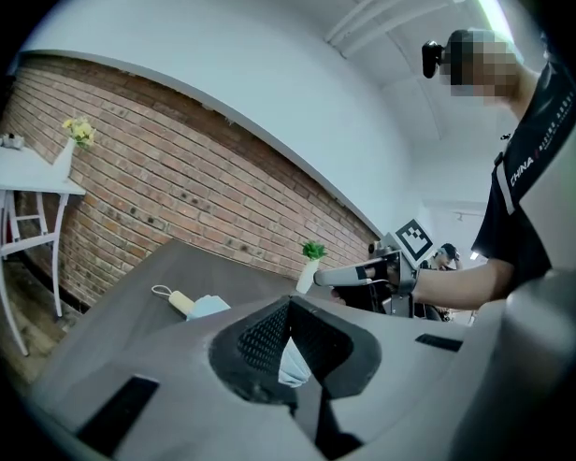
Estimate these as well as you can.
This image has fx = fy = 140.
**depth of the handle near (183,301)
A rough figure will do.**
23 cm

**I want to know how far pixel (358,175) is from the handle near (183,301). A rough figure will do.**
124 cm

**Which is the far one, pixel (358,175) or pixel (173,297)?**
pixel (358,175)

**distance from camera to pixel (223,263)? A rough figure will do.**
66 cm

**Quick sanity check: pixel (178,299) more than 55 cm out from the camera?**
nope

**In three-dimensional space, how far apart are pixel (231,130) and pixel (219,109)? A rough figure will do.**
13 cm

